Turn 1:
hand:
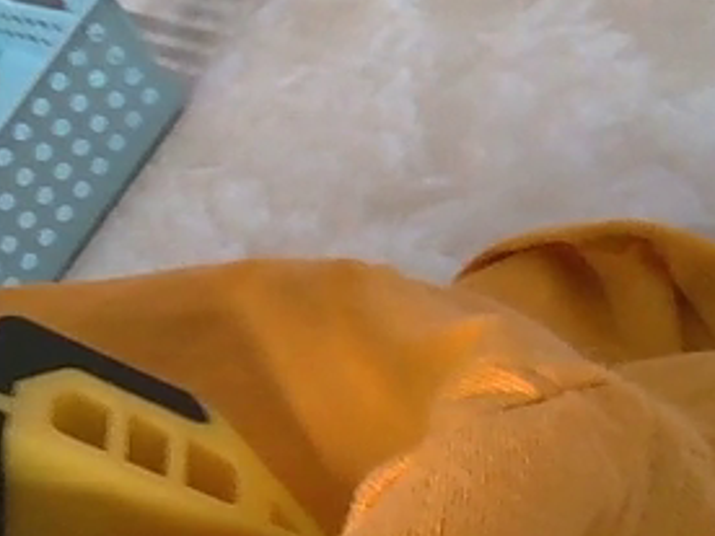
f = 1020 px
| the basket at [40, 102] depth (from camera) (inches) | 19 |
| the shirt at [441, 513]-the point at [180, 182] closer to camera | shirt at [441, 513] |
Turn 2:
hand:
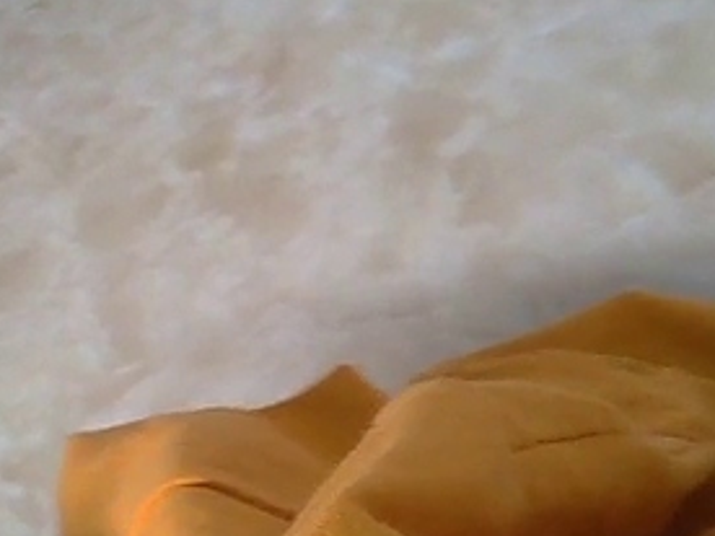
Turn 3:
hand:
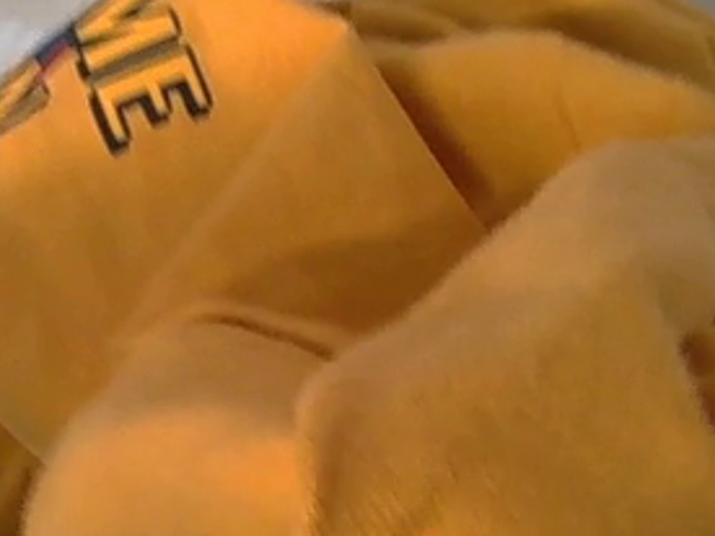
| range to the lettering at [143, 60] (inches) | 9 |
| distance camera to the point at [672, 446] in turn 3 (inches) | 3 |
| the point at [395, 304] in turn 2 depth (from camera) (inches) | 18 |
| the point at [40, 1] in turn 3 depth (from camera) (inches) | 18 |
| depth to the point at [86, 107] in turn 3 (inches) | 9 |
